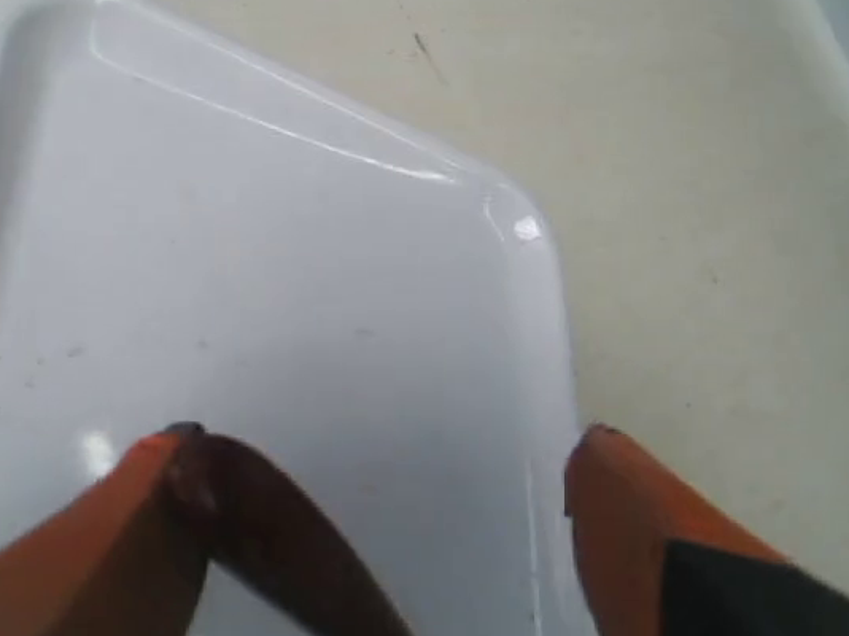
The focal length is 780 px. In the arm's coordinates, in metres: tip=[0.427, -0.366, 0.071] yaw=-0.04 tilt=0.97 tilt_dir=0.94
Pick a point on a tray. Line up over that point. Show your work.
Tray: at (167, 234)
Going straight down, the gripper lands at: (179, 516)
Offset right in the picture ~ -0.011 m
Offset up in the picture ~ 0.067 m
Picture right, in the arm's axes = (cos(yaw), sin(yaw)) = (cos(-0.04), sin(-0.04)) = (0.999, -0.040)
Picture up, in the arm's axes = (-sin(yaw), cos(yaw)) = (0.040, 0.999)
Move = offset right * picture right + offset up * picture up = -0.011 * (0.999, -0.040) + 0.067 * (0.040, 0.999) = (-0.008, 0.067) m
Target = tip + move = (0.427, -0.366) + (-0.008, 0.067) = (0.419, -0.299) m
Length of the move = sqrt((-0.008)**2 + 0.067**2) = 0.067 m
Already lined up (within 0.02 m)? 0.067 >= 0.02, so no
